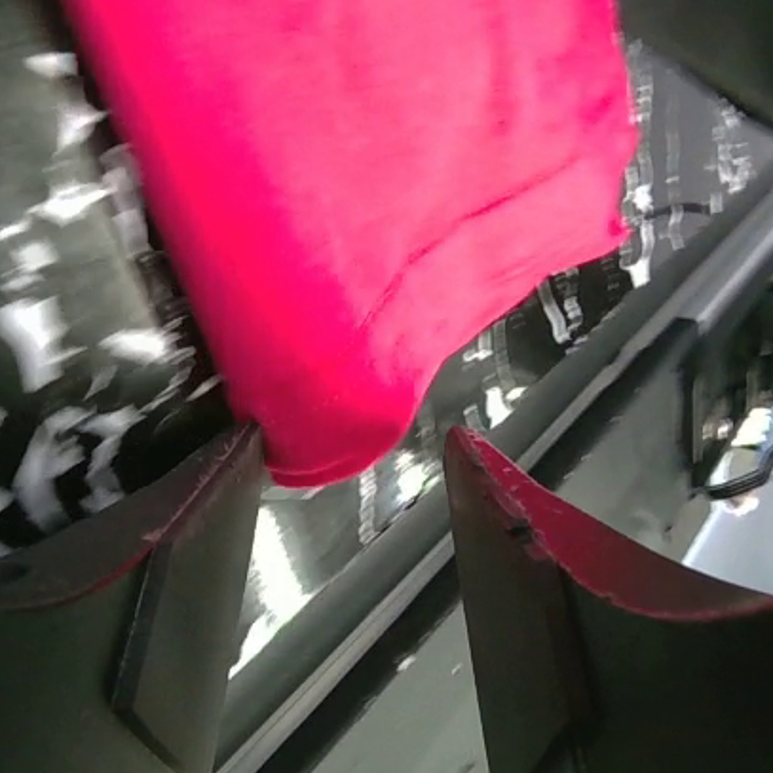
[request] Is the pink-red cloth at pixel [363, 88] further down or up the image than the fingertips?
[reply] up
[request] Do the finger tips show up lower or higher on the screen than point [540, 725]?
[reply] higher
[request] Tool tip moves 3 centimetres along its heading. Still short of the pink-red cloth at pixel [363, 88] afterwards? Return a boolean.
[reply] true
